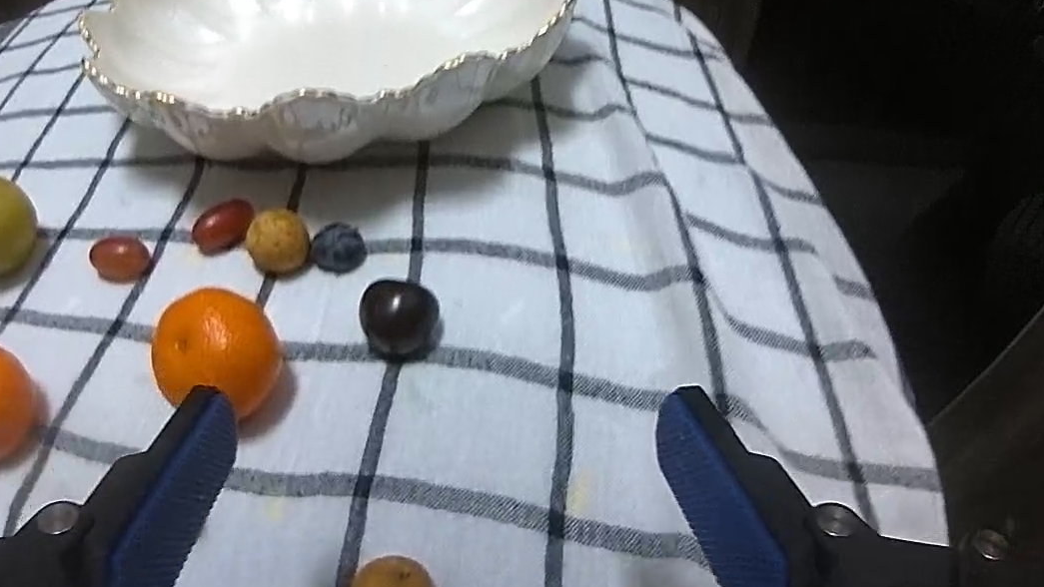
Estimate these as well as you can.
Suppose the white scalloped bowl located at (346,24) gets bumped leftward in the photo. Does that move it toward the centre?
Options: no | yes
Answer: no
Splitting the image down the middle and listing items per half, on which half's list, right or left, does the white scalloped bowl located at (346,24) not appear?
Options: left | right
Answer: right
